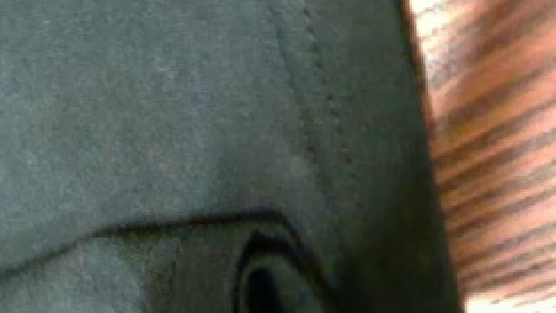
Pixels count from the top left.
Question: If you stretched a string from the spot at pixel (309, 237) straight to the spot at pixel (553, 75), how long would it be in cm?
Answer: Approximately 4.5 centimeters.

Question: how far away is the spot at pixel (487, 180) from the camera in this shot
Report lengths in cm.
Answer: Approximately 9.2 centimeters.

Question: The spot at pixel (425, 191) — depth in cm?
Answer: Approximately 9.4 centimeters.

Question: Distance between the spot at pixel (425, 191) and the spot at pixel (452, 144) please
Report lengths in cm.
Answer: Approximately 0.8 centimeters.

Question: Let me know the depth of the spot at pixel (548, 256). Report lengths in cm.
Answer: Approximately 9.4 centimeters.

